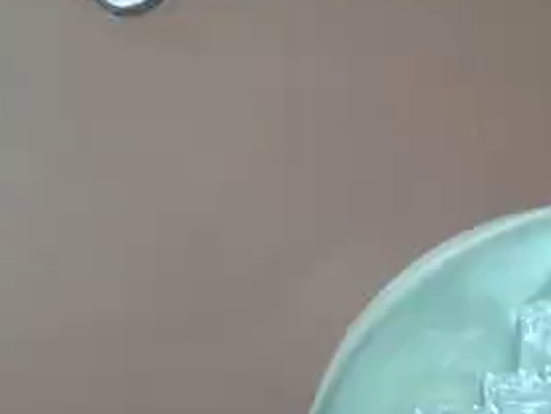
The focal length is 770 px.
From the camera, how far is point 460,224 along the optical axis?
515 mm

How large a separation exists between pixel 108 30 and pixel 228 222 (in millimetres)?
341

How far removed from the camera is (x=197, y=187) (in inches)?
25.17

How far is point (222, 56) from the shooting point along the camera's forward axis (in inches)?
28.89

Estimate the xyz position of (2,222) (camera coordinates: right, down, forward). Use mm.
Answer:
(-242, 15, 713)

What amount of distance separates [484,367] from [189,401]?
369 millimetres

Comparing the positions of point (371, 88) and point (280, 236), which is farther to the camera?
point (371, 88)

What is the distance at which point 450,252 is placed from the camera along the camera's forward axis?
6.38 inches

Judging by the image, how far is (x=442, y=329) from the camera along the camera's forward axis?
0.564 ft

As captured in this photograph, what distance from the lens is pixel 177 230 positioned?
618mm

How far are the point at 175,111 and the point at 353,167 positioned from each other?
0.20 meters

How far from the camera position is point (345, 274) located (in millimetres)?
526

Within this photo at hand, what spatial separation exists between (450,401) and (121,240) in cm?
48.9

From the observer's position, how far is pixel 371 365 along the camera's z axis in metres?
0.17

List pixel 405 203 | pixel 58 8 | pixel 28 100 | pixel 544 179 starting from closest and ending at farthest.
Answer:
pixel 544 179
pixel 405 203
pixel 28 100
pixel 58 8

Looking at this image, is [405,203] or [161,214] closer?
[405,203]

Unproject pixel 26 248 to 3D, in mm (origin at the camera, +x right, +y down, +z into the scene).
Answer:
(-211, 36, 679)

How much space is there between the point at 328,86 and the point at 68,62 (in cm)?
32.3

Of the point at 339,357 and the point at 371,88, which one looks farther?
the point at 371,88

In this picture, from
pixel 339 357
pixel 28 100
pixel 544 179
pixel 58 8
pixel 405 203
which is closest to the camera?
pixel 339 357

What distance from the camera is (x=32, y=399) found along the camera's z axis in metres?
0.57

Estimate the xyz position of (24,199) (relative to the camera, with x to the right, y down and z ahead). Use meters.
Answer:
(-0.226, -0.007, 0.723)

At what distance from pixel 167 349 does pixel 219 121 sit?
219mm
